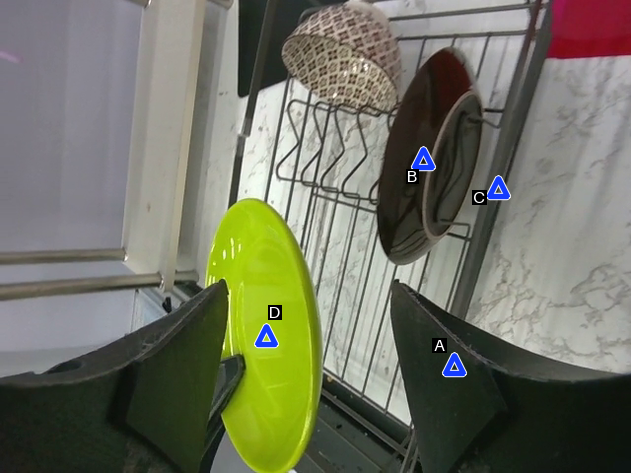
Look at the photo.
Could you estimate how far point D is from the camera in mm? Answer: 236
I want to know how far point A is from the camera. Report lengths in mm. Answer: 83
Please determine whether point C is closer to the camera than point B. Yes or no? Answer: no
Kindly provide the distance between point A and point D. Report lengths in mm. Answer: 167
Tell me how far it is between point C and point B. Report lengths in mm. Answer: 126
